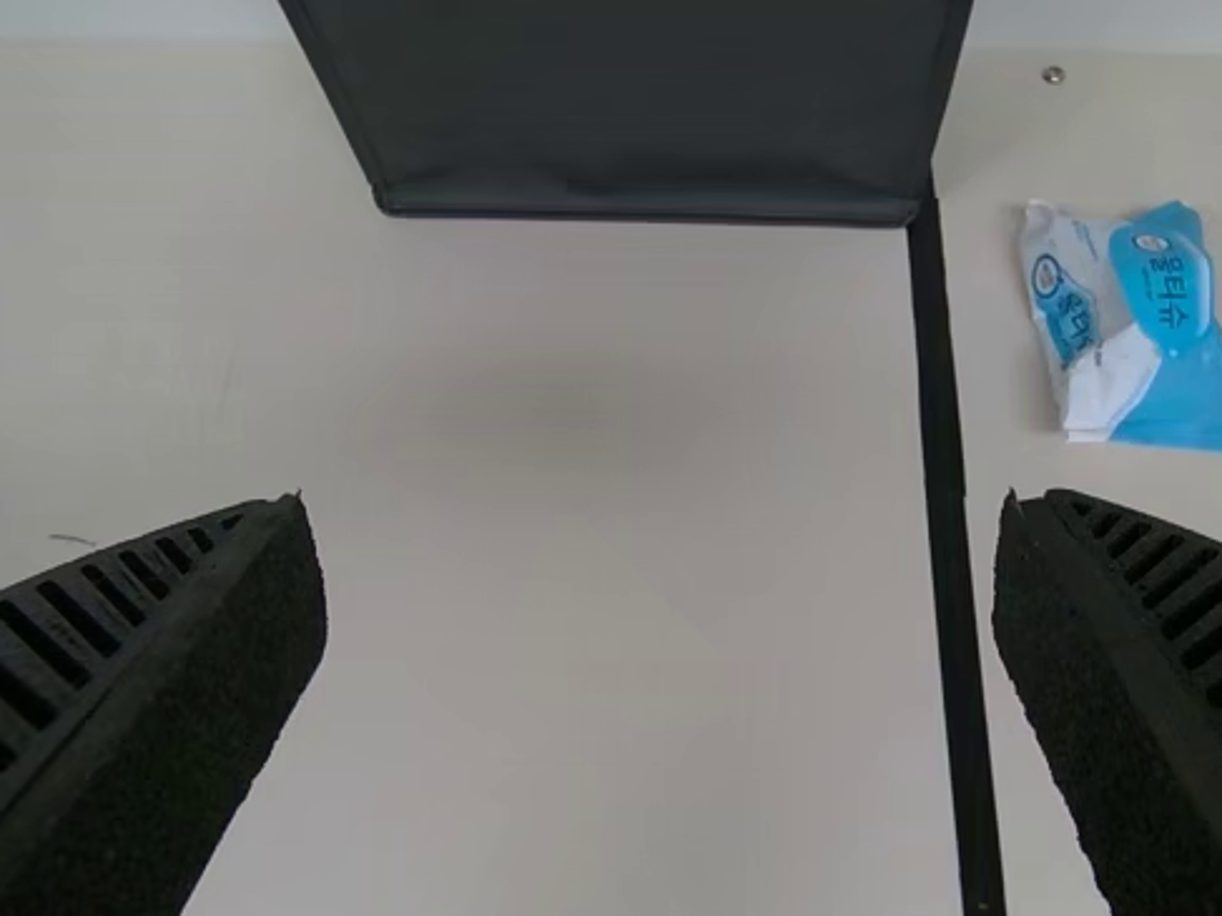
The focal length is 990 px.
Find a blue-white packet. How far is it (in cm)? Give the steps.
Location: (1142, 365)
Endpoints: (1045, 352), (1212, 307)
Span in the image = √((1212 - 1045)² + (352 - 307)²) = 173 px
True span ≈ 7.8 cm
Distance from the camera = focal length × true span / span in the image = 990 × 7.8 / 173 = 44.6 cm
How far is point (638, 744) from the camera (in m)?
0.422
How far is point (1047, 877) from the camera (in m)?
0.400
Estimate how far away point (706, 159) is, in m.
0.506
